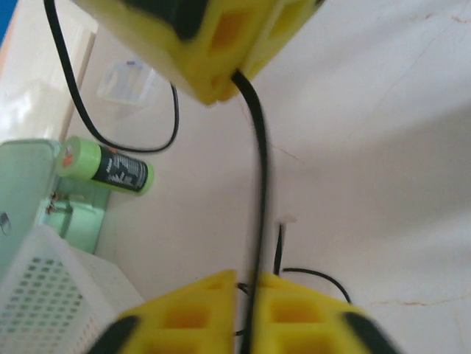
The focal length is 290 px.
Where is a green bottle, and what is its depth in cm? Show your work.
Pixel: (84, 160)
Edge pixels: (59, 154), (153, 178)
Apparent span = sqrt((153 - 59)**2 + (178 - 154)**2) = 97 px
Actual span ~ 11.4 cm
Distance = focal length * actual span / apparent span = 290 * 11.4 / 97 = 34.1 cm
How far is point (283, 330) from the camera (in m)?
0.059
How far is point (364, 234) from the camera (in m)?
0.242
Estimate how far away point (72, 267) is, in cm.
26.6
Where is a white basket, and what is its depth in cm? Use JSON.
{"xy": [62, 294], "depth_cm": 36.2}
